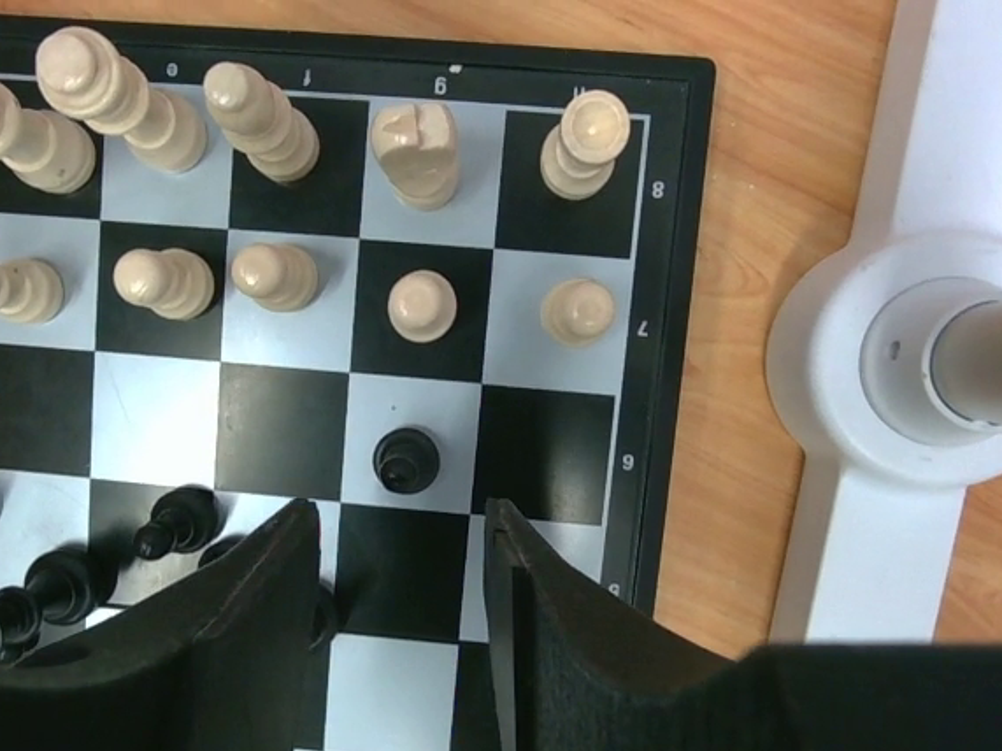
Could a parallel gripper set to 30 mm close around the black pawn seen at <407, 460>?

Yes.

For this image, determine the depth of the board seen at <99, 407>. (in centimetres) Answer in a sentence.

From the viewpoint of this photo, the board seen at <99, 407> is 18.6 cm away.

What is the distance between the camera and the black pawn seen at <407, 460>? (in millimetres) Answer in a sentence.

In camera coordinates, the black pawn seen at <407, 460> has a depth of 175 mm.

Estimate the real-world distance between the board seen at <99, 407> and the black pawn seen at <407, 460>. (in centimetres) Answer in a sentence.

The distance from the board seen at <99, 407> to the black pawn seen at <407, 460> is 7.8 cm.

